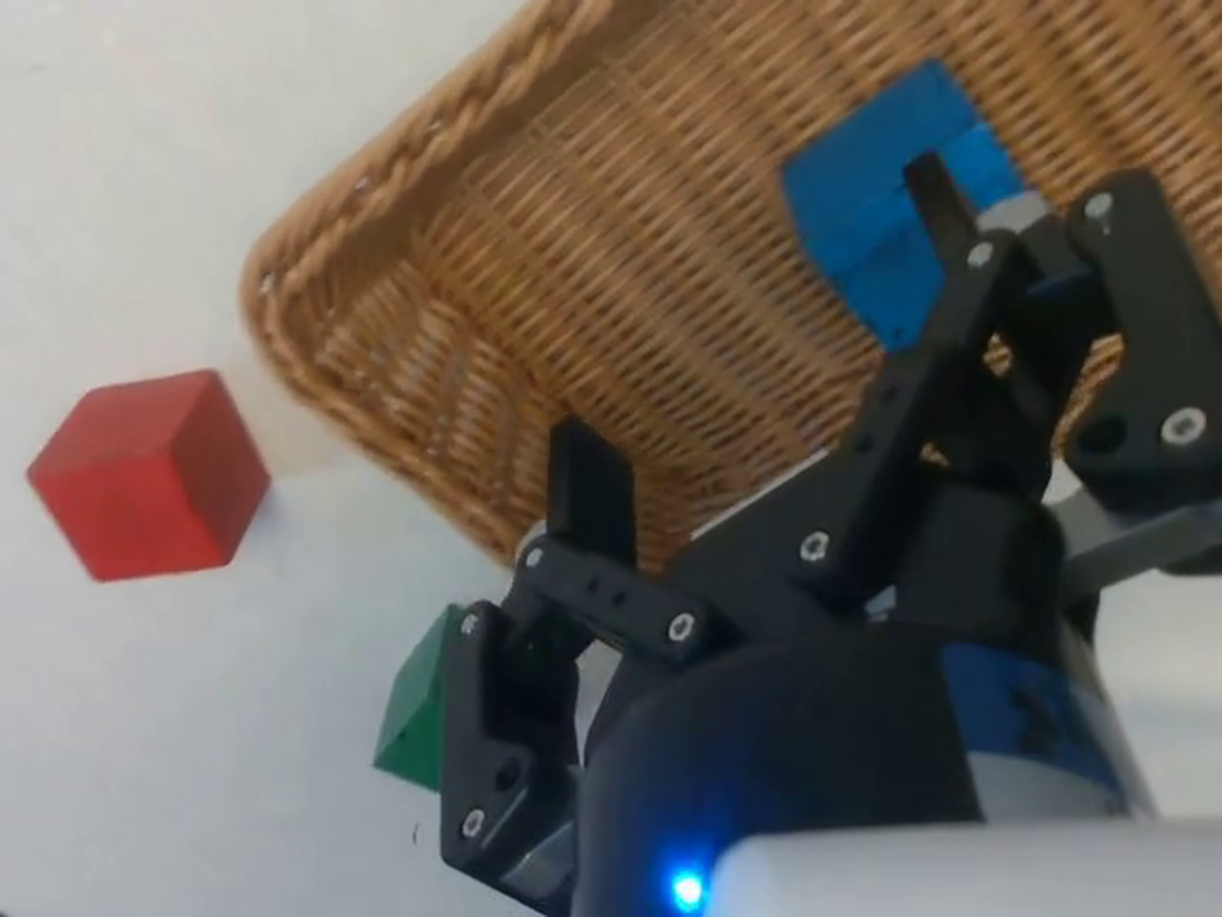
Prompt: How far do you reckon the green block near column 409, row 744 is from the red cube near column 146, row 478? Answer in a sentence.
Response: I'd say 0.142 meters.

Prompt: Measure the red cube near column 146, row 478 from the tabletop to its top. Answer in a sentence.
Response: It's 0.051 meters tall.

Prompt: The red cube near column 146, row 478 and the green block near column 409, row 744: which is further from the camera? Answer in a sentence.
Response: It would be the green block.

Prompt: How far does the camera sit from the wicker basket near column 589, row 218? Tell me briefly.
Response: Estimated at 0.343 meters.

